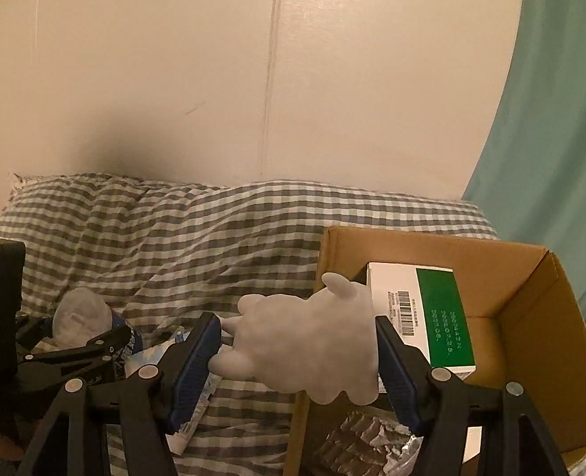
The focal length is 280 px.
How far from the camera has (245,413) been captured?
0.639ft

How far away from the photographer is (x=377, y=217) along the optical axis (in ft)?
1.068

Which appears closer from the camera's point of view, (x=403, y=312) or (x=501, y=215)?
(x=403, y=312)

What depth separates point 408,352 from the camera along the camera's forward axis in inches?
3.31

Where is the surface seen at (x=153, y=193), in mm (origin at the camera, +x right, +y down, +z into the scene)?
(-198, -64, 352)

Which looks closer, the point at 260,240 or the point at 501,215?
the point at 260,240

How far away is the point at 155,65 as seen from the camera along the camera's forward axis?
10.84 inches

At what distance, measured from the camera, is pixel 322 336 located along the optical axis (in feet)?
0.333

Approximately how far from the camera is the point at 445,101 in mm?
298

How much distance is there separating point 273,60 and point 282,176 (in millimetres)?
165

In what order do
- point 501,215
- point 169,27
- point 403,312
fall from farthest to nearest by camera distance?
1. point 501,215
2. point 169,27
3. point 403,312

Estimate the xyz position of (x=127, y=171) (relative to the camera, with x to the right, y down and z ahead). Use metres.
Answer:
(-0.268, -0.110, 0.378)

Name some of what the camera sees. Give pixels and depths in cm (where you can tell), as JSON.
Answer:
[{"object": "foil pack", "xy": [362, 441]}, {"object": "teal curtain", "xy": [585, 148]}, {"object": "white plush toy", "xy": [304, 355], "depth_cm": 10.0}, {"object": "green-and-white carton", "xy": [424, 318], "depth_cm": 16.7}, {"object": "open cardboard box", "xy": [531, 304]}]

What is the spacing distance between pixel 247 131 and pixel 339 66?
14.7 cm

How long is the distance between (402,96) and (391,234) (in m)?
0.225

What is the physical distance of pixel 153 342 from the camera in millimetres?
235

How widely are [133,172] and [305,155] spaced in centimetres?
27.3

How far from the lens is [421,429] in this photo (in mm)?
59
